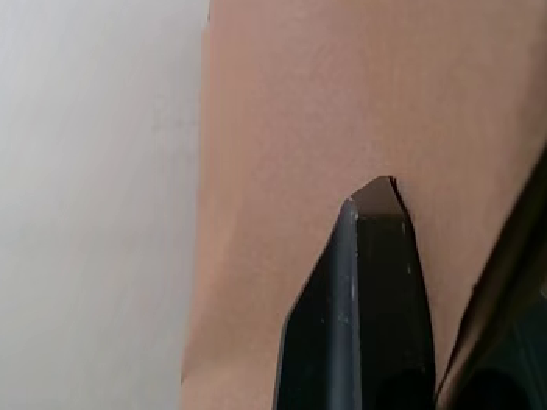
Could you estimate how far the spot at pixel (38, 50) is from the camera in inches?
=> About 11.6 inches.
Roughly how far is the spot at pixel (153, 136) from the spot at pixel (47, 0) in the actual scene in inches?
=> About 4.4 inches.
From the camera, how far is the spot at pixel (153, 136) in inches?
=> About 10.3 inches.
